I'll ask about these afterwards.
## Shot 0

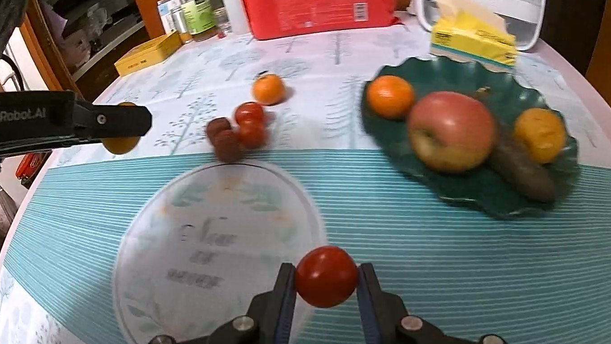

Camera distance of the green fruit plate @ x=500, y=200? The camera is 17.4 centimeters from the green fruit plate @ x=500, y=200.
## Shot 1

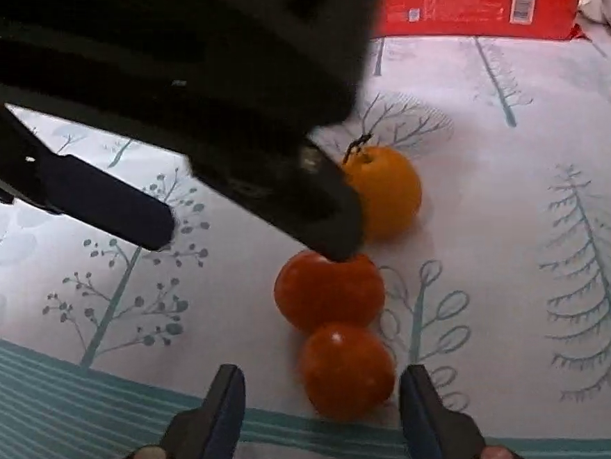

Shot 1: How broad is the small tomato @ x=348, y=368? 2.6 centimeters
